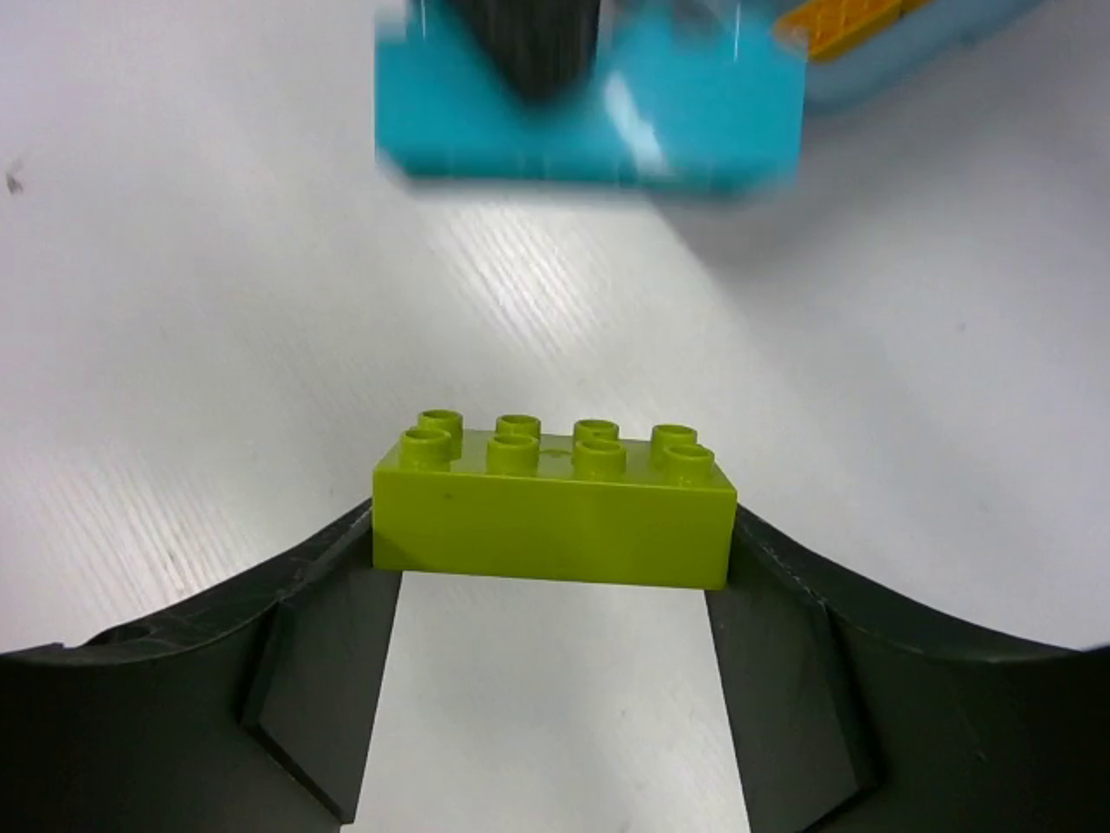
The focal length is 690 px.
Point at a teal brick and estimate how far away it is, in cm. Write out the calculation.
Location: (590, 146)
Edges: (374, 83), (804, 107)
Apparent size = √((804 − 374)² + (107 − 83)²) = 431 px
Actual size ≈ 6.7 cm
Distance = focal length × actual size ÷ apparent size = 690 × 6.7 ÷ 431 = 10.7 cm
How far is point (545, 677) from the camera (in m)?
0.280
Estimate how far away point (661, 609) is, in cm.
28.8
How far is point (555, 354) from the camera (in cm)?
31.8
